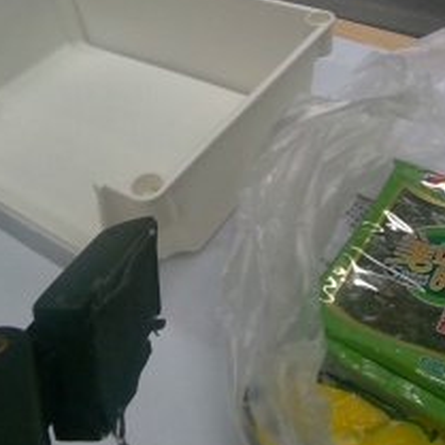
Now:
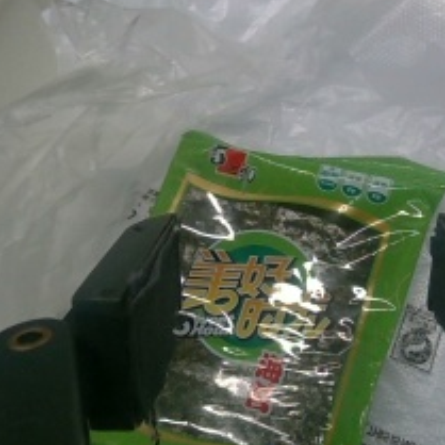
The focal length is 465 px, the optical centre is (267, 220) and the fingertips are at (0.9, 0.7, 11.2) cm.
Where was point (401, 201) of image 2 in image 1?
out of view
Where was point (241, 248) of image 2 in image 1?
[437, 236]
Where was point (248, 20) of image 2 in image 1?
out of view
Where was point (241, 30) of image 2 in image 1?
out of view
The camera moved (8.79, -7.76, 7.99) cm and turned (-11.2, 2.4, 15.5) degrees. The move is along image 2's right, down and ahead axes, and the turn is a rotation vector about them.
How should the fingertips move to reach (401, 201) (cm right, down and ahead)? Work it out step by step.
In image 1: out of view, so can't triangulate
Estimated depth ≈ 17.6 cm
Right of the camera = (x - centre x) × depth / focal length = (401 - 267) × 17.6 / 465 = 5.1 cm
Down from the camera = (y - centre y) × depth / focal length = (201 - 220) × 17.6 / 465 = -0.7 cm
From the fingertips = (right, down, depth) - fingertips = (5.1, -0.7, 17.6) - (0.9, 0.7, 11.2) = (4.2, -1.4, 6.4) cm
Between the fingers? no
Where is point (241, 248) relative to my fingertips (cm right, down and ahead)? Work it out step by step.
In image 1: (437, 236)
Lens distortion: small
With the camera's turn undone = (437, 236) rotated by (11.2, -2.4, -15.5) degrees = (405, 102)
Shift in x = 405 - 241 = 164 px
Pixels from centre = 405 - 267 = 138 px
Depth = (focal length × move right - pixels from centre × move ahead) / shift = (465 × 8.79 - 138 × 7.99) / 164 = (4087.35 - 1102.62) / 164 = 2984.73 / 164 = 18.2 cm
Right of the camera = (x - centre x) × depth / focal length = (241 - 267) × 18.2 / 465 = -1.0 cm
Down from the camera = (y - centre y) × depth / focal length = (248 - 220) × 18.2 / 465 = 1.1 cm
From the fingertips = (right, down, depth) - fingertips = (-1.0, 1.1, 18.2) - (0.9, 0.7, 11.2) = (-1.9, 0.4, 7.0) cm
Between the fingers? no
